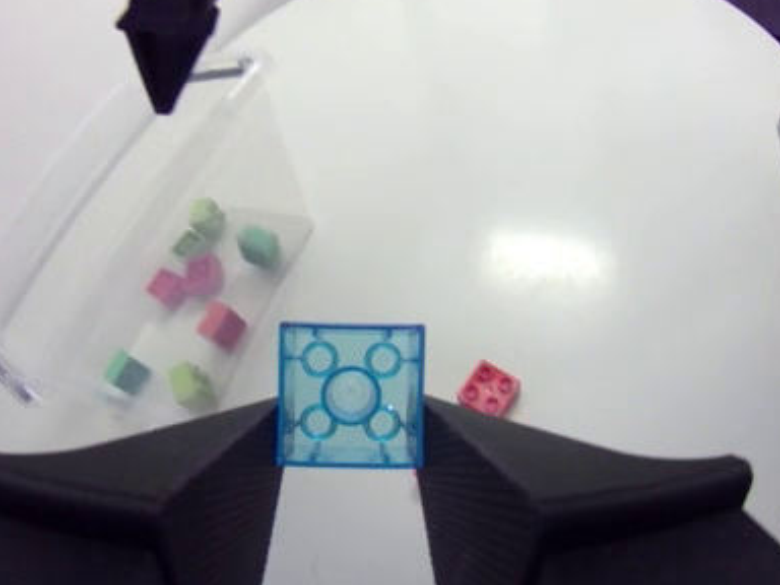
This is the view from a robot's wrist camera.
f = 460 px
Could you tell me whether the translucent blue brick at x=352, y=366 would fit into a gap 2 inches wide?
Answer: Yes
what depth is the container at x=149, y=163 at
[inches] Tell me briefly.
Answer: The container at x=149, y=163 appears at a camera distance of 16.2 inches.
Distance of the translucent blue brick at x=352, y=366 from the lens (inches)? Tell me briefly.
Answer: Measured from the camera, the translucent blue brick at x=352, y=366 is 3.9 inches away.
